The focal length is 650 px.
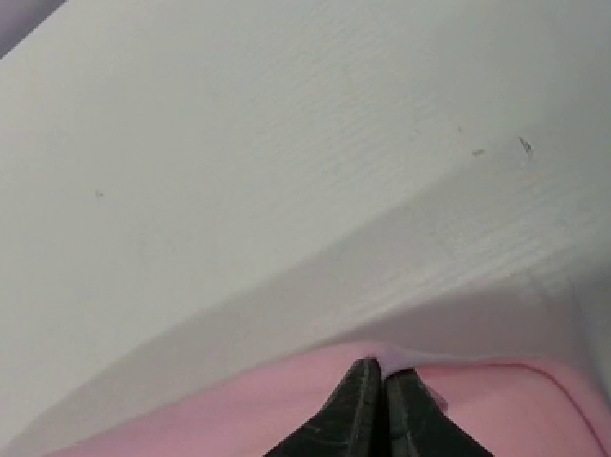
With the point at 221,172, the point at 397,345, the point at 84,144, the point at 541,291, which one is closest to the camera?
the point at 541,291

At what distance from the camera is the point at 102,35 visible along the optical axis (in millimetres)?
317

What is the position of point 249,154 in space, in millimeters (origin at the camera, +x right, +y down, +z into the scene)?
(-23, -30, 277)

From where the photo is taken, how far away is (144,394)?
29.8cm

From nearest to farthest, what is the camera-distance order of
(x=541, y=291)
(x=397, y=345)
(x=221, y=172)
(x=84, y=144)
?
(x=541, y=291) < (x=397, y=345) < (x=221, y=172) < (x=84, y=144)

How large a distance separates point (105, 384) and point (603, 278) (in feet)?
0.74

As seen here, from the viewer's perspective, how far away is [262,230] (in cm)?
27.3

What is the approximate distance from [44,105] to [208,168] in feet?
0.33

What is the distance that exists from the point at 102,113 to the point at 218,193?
7.5 centimetres

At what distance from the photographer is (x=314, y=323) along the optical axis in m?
0.26

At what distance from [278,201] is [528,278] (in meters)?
0.11

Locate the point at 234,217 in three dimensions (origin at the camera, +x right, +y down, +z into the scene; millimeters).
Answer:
(-29, -4, 279)

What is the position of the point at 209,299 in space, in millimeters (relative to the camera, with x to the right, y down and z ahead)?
(-41, 31, 284)

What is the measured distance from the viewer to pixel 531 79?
224 millimetres

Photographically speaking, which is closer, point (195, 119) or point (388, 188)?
point (388, 188)

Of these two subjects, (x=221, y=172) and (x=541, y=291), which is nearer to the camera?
(x=541, y=291)

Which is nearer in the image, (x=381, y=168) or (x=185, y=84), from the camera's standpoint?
(x=381, y=168)

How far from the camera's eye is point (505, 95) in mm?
228

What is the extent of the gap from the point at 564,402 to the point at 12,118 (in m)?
0.29

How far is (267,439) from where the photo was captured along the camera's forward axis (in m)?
0.26

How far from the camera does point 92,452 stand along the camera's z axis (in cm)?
30.3

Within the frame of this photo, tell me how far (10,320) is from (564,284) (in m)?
0.27

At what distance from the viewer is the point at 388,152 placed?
0.25 meters
